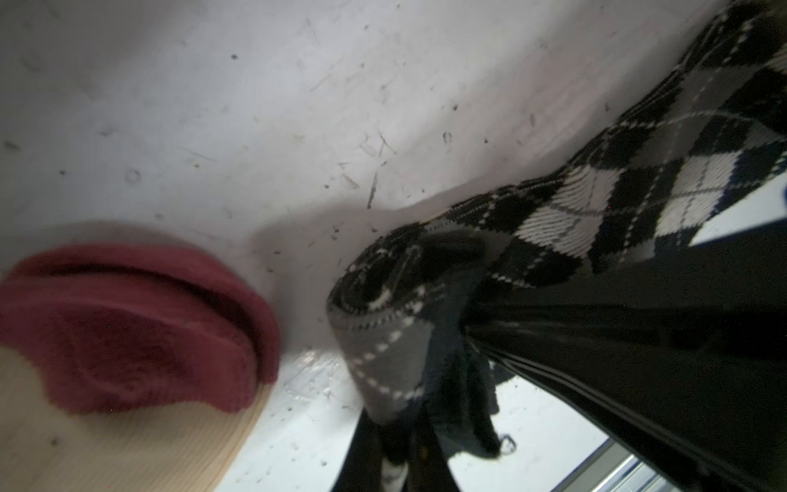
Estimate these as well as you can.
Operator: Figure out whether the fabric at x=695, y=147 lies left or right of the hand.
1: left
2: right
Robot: 2
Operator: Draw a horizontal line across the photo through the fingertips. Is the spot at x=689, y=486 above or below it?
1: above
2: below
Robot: 2
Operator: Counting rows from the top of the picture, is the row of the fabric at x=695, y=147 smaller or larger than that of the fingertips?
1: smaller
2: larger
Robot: 1
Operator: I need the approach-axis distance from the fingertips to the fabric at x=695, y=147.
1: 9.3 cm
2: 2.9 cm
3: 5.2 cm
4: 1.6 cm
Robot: 3
